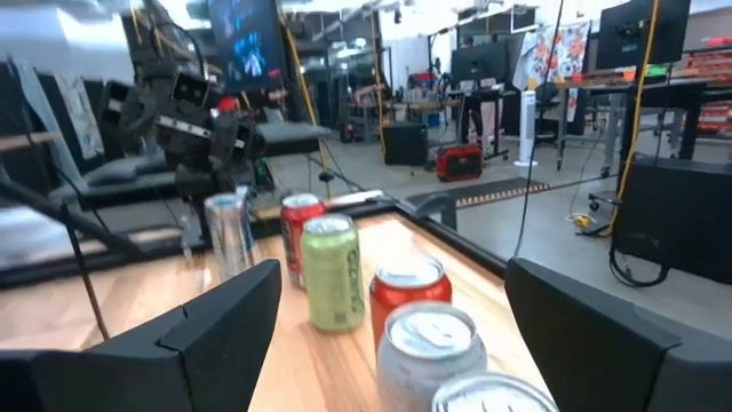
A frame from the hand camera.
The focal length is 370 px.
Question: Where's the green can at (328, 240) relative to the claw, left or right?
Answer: Hmm, left.

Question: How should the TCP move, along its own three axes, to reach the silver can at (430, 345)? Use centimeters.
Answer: The gripper should go 2.7 cm right, 8.7 cm down and 7.0 cm forward.

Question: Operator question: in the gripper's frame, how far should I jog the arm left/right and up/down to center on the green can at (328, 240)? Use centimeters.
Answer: In the tool frame, pointing the fingers straight at the green can at (328, 240) calls for a shift of 4.6 cm left and 11.1 cm down.

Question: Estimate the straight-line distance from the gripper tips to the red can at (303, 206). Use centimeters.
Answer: 38.8 cm away.

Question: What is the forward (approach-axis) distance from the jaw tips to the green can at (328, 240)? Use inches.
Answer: Approx. 10.0 in.

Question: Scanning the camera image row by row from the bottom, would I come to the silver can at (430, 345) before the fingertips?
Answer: Yes.

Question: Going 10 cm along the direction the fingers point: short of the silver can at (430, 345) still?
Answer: No.

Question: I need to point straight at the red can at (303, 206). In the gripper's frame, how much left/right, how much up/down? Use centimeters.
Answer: The sideways and vertical offset from the gripper's axis to the red can at (303, 206) is 8.9 cm left and 11.3 cm down.

